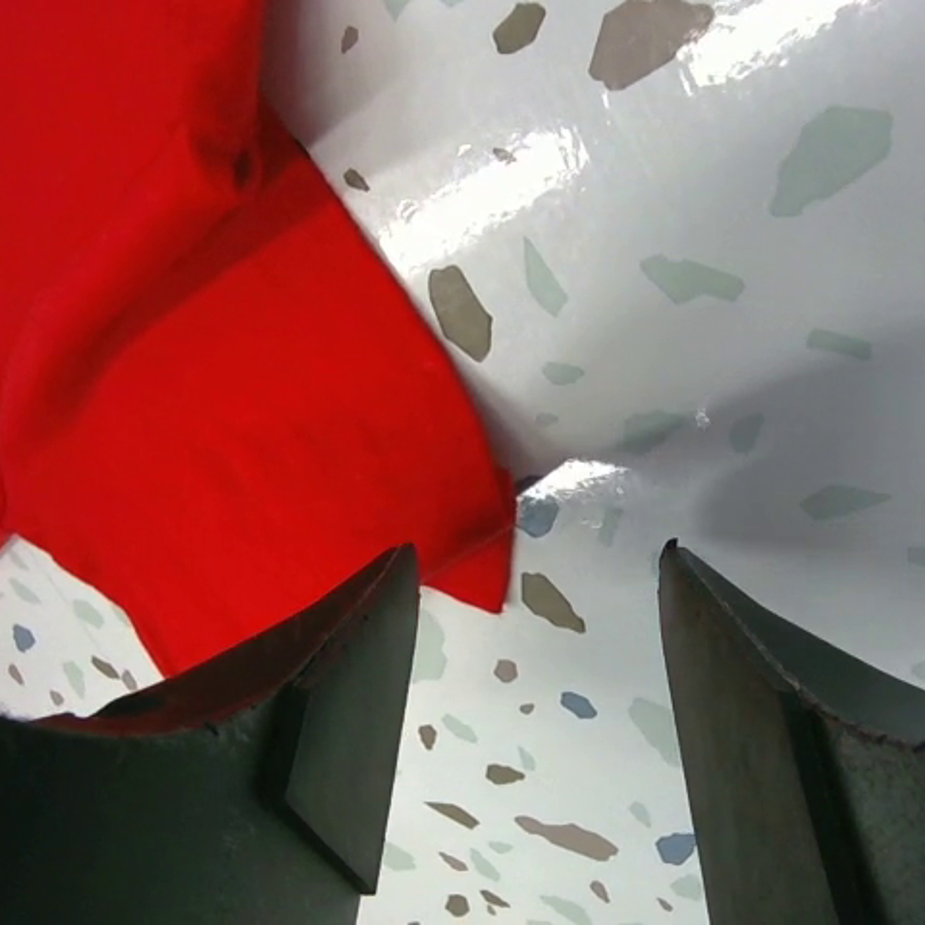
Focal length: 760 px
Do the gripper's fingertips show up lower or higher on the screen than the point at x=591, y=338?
In the image, the gripper's fingertips appear lower than the point at x=591, y=338.
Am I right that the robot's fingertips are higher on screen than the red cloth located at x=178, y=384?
No.
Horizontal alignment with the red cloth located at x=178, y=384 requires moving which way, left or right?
That's left.
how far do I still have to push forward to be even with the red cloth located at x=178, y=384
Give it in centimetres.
Close to 6.2 cm.
